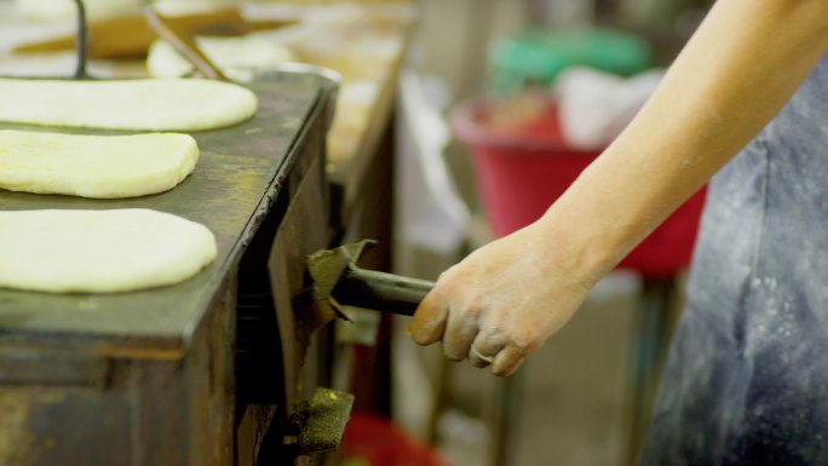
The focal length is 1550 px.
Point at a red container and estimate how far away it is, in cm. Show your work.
Pixel: (546, 173)
Opposite edges: (452, 118), (689, 258)
Size in pixels = sqrt((689 - 452)^2 + (258 - 118)^2) = 275 px
True size: about 36.3 cm
Depth = focal length * true size / size in pixels = 1550 * 36.3 / 275 = 204.6 cm
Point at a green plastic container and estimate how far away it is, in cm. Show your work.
Pixel: (562, 55)
Opposite edges: (490, 62), (649, 46)
Size in pixels = sqrt((649 - 490)^2 + (62 - 46)^2) = 160 px
True size: about 32.0 cm
Depth = focal length * true size / size in pixels = 1550 * 32.0 / 160 = 310.0 cm
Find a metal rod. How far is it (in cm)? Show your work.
Pixel: (381, 291)
Opposite edges: (337, 287), (425, 294)
Size in pixels = sqrt((425 - 337)^2 + (294 - 287)^2) = 88 px
True size: about 7.0 cm
Depth = focal length * true size / size in pixels = 1550 * 7.0 / 88 = 123.3 cm
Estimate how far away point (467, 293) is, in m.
1.232
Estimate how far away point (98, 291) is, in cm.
106.3
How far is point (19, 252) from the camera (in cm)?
109.9
